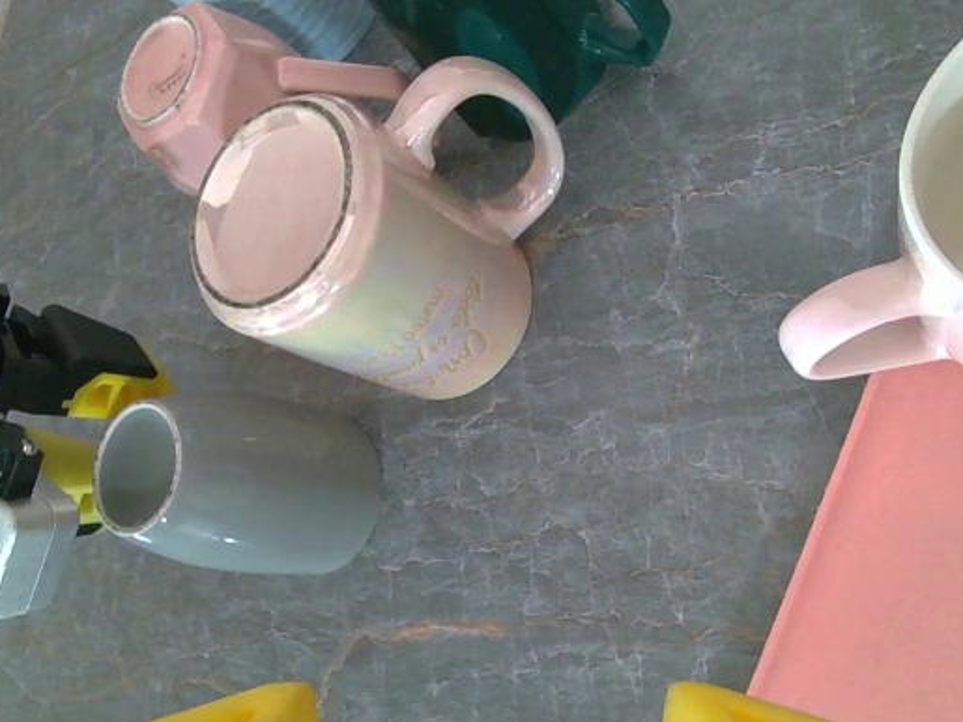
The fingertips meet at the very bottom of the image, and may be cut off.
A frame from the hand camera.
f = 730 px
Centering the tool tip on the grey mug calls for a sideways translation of 0.095 meters to the left.
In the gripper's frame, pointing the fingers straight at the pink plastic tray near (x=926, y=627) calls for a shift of 0.140 meters to the right and 0.082 meters down.
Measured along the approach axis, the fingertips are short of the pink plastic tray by 0.114 meters.
